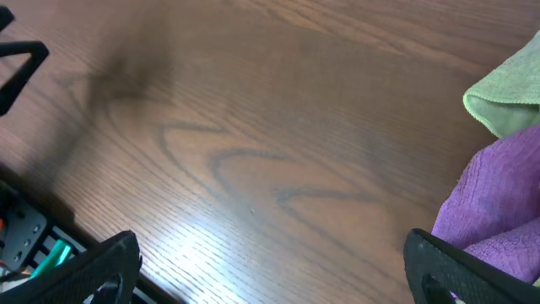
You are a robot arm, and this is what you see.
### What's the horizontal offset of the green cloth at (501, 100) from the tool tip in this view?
Right 23.0 centimeters.

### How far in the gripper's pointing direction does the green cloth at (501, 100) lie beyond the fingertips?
19.4 centimeters.

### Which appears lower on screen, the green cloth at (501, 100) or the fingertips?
The fingertips.

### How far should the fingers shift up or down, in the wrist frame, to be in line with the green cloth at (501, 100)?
Up 0.6 centimeters.

